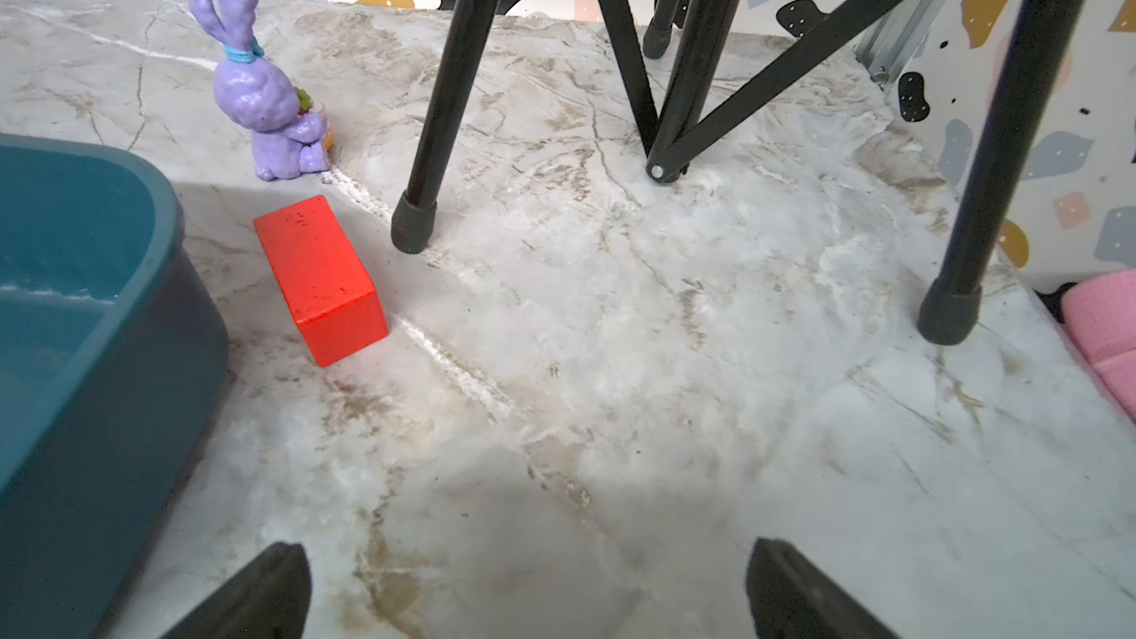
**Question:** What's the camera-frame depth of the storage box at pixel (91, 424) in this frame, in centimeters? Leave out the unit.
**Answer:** 11

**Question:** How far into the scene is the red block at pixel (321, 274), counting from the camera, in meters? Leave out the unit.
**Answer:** 0.17

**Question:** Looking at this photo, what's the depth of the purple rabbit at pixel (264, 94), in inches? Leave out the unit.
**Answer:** 8

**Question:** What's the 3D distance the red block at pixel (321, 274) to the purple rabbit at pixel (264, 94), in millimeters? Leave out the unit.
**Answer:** 95

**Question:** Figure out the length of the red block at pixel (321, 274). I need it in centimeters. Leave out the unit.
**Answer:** 6

